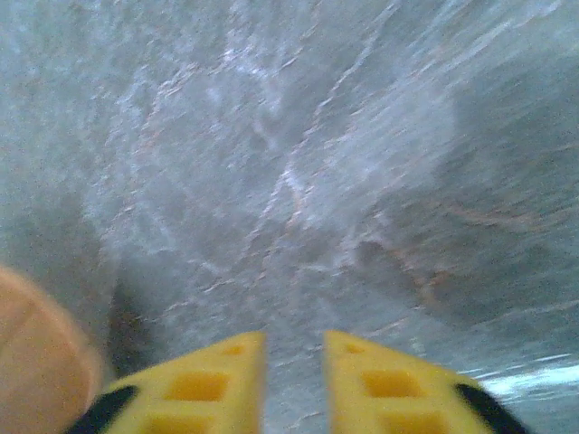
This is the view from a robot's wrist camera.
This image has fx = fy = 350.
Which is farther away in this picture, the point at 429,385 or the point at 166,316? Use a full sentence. Of the point at 429,385 and the point at 166,316, the one sitting further away is the point at 166,316.
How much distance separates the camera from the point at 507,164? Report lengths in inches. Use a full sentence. The point at 507,164 sits 3.3 inches from the camera.
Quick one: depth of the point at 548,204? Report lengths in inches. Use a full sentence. The distance from the camera to the point at 548,204 is 3.2 inches.
